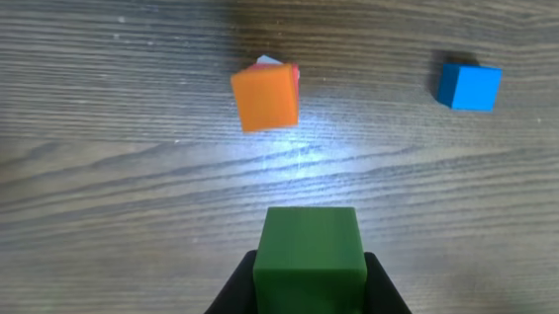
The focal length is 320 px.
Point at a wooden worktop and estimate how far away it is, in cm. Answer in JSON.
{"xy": [109, 196], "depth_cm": 24.3}
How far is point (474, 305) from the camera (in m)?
0.300
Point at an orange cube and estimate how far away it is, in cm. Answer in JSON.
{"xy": [264, 98], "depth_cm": 15.4}
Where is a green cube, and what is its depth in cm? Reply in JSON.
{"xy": [308, 266], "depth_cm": 7.3}
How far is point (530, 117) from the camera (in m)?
0.232
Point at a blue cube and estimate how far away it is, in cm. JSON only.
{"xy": [470, 86], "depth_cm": 19.6}
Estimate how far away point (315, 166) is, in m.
0.241
